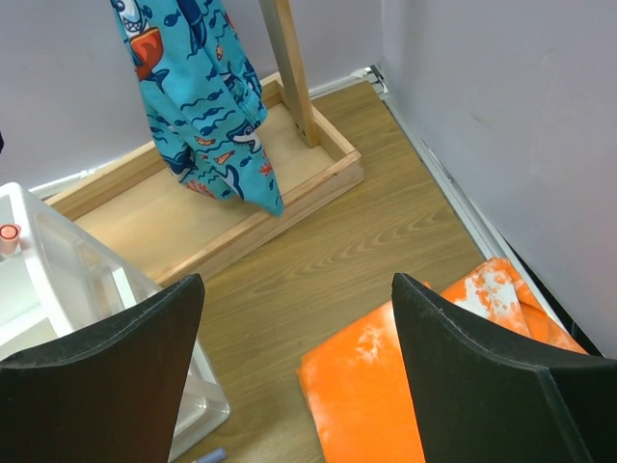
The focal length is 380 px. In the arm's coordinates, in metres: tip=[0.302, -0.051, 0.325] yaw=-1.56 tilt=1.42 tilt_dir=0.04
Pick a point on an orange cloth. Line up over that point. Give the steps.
Orange cloth: at (352, 376)
Spot straight below the gripper: (352, 392)
Error right in the picture ≈ 0.001 m
Error up in the picture ≈ 0.015 m
Picture right, in the arm's axes = (cos(yaw), sin(yaw)) = (cos(-1.56), sin(-1.56)) = (0.011, -1.000)
Picture up, in the arm's axes = (-sin(yaw), cos(yaw)) = (1.000, 0.011)
Move = error right · picture right + error up · picture up = 0.001 · (0.011, -1.000) + 0.015 · (1.000, 0.011) = (0.015, -0.001) m
Goal = tip + move = (0.302, -0.051) + (0.015, -0.001) = (0.317, -0.052) m
Length of the move = √(0.015² + (-0.001)²) = 0.015 m
Lined up before moving (within 0.02 m)? 0.015 < 0.02, so yes
